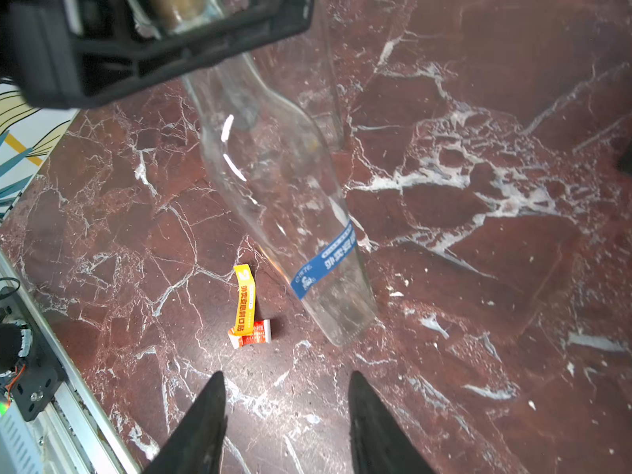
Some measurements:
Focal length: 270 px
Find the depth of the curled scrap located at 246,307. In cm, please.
~29.4 cm
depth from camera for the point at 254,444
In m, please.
~0.267 m
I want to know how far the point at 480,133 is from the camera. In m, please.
~0.297 m
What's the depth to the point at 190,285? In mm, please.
~322 mm
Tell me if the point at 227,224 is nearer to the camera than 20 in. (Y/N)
Y
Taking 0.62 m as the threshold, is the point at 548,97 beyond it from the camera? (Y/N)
N
